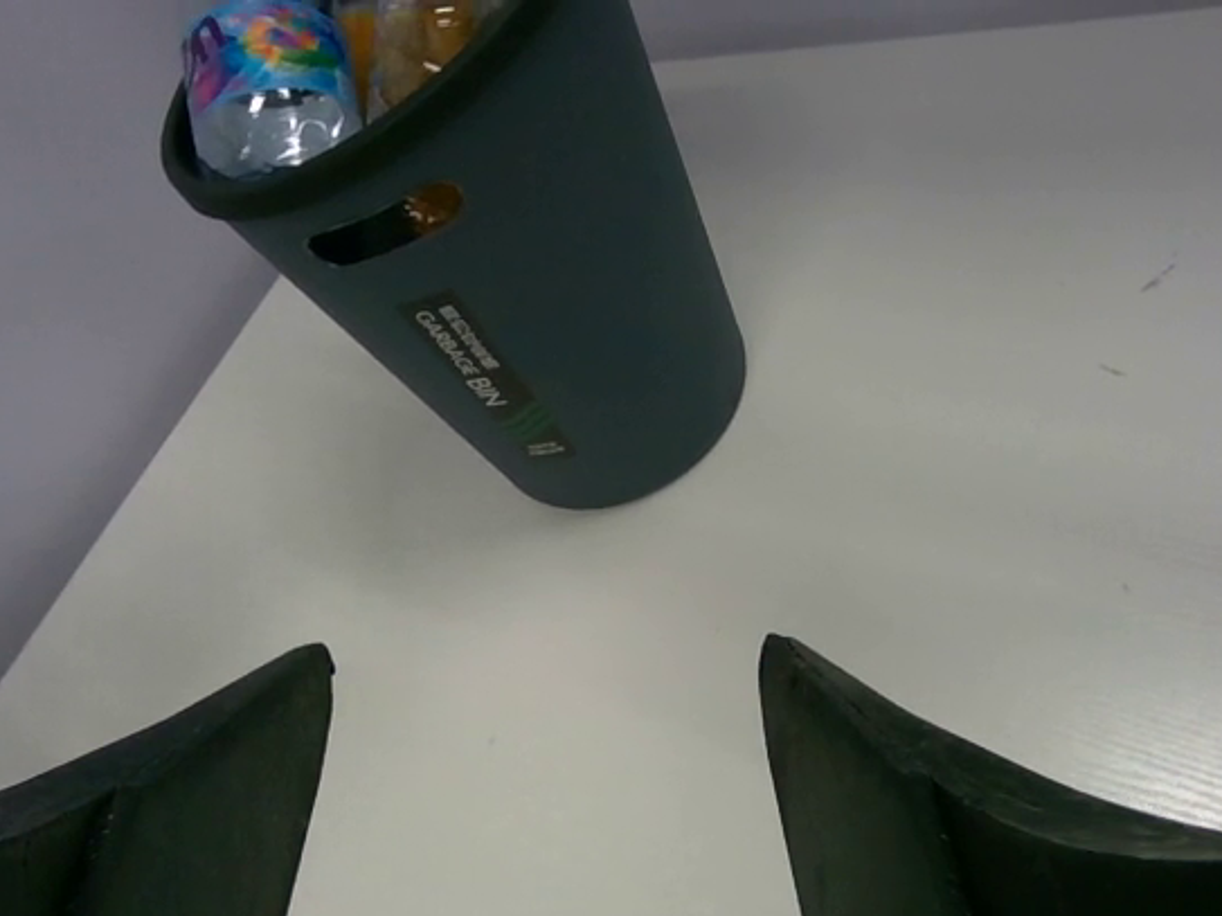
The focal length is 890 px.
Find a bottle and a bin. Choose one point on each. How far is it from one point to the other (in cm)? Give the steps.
Bottle: at (268, 77), depth ≈ 31.8 cm
Bin: at (559, 320), depth ≈ 36.1 cm
Difference across the image ≈ 13.0 cm
Depth difference = 36.1 − 31.8 = 4.3 cm
Straight-line distance = √(difference across the image² + depth difference²) = √(13.0² + 4.3²) = 13.7 cm
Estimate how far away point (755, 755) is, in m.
0.383
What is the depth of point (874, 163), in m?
0.524
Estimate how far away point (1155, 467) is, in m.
0.368
